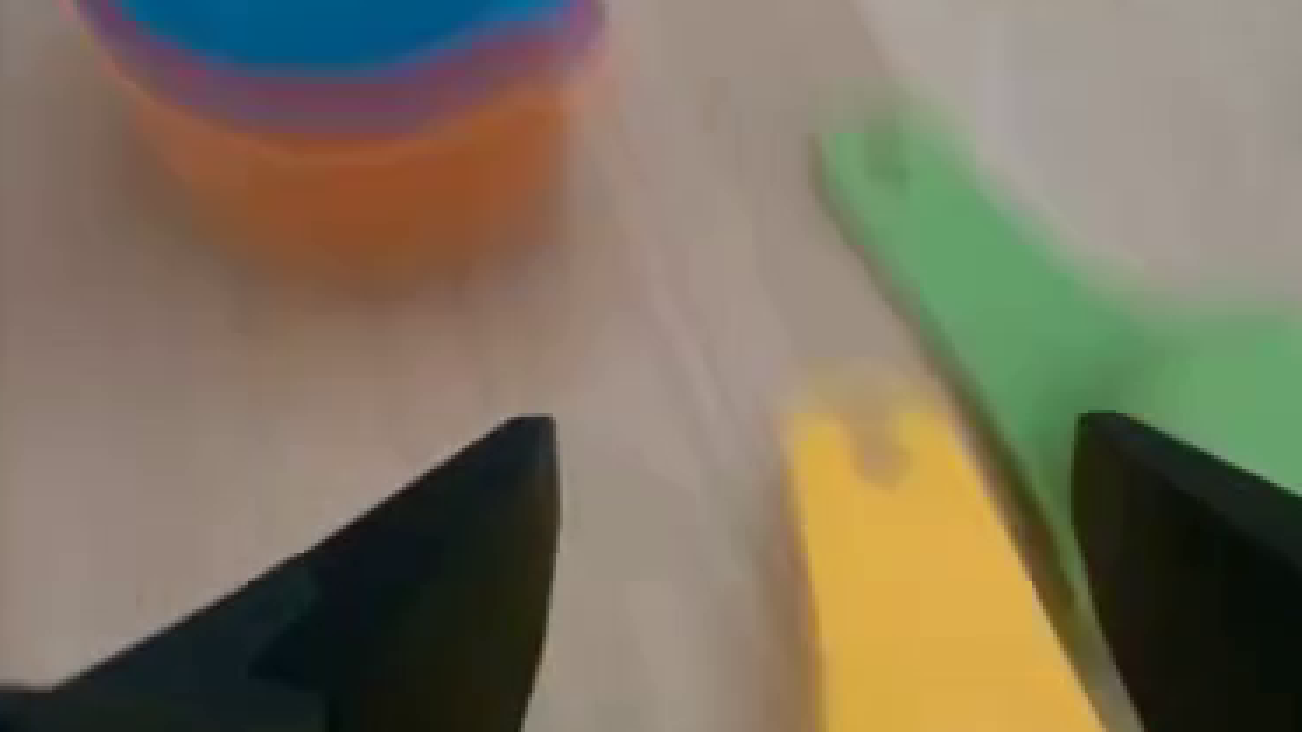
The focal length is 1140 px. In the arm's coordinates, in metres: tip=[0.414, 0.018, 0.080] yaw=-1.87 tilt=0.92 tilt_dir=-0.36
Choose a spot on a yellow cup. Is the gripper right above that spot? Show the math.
Yellow cup: at (925, 649)
Going straight down, the gripper lands at: (731, 662)
Offset right in the picture ≈ 0.025 m
Offset up in the picture ≈ -0.004 m
Picture right, in the arm's axes = (cos(yaw), sin(yaw)) = (cos(-1.87), sin(-1.87)) = (-0.295, -0.956)
Picture up, in the arm's axes = (-sin(yaw), cos(yaw)) = (0.956, -0.295)
Move = offset right × picture right + offset up × picture up = 0.025 × (-0.295, -0.956) + (-0.004) × (0.956, -0.295) = (-0.011, -0.023) m
Goal = tip + move = (0.414, 0.018) + (-0.011, -0.023) = (0.403, -0.005) m
Length of the move = √((-0.011)² + (-0.023)²) = 0.025 m
Lined up (within 0.02 m)? 0.025 ≥ 0.02, so no
